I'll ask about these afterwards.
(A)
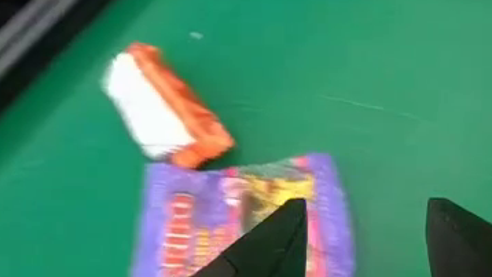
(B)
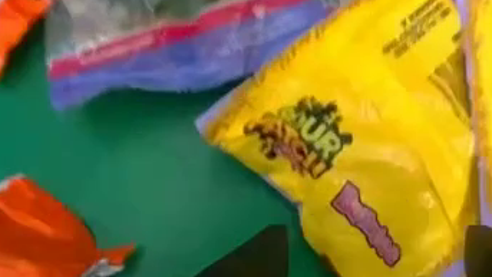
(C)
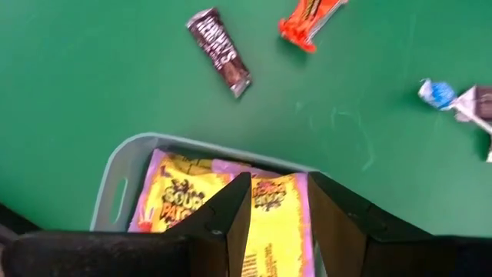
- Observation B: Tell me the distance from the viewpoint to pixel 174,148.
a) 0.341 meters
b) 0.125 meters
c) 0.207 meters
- b)
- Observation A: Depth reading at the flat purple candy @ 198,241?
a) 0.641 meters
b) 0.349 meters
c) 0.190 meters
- c)
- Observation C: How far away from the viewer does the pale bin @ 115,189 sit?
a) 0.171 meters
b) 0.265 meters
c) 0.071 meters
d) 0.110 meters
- a)
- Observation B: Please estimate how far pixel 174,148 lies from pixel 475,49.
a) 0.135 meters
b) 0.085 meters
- b)
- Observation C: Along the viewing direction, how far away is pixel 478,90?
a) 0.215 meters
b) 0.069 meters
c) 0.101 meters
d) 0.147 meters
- a)
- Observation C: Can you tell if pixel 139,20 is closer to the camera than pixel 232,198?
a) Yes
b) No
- b)
